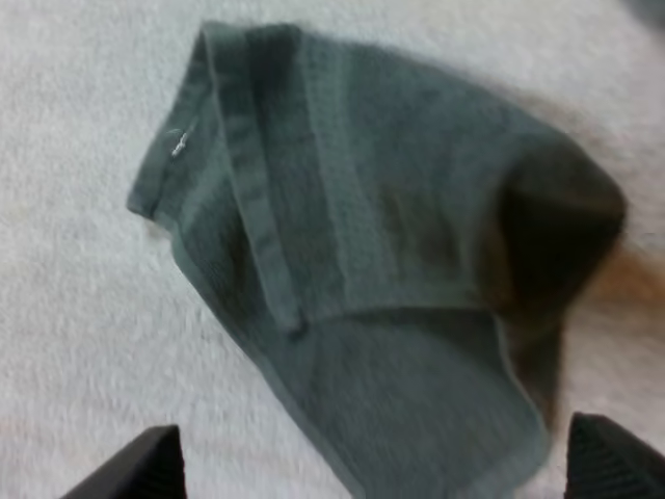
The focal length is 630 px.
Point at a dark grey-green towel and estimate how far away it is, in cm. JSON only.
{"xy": [372, 218], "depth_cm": 28.9}
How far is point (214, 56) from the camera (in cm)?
33.7
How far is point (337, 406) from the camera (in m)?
0.332
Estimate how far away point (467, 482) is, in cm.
31.1
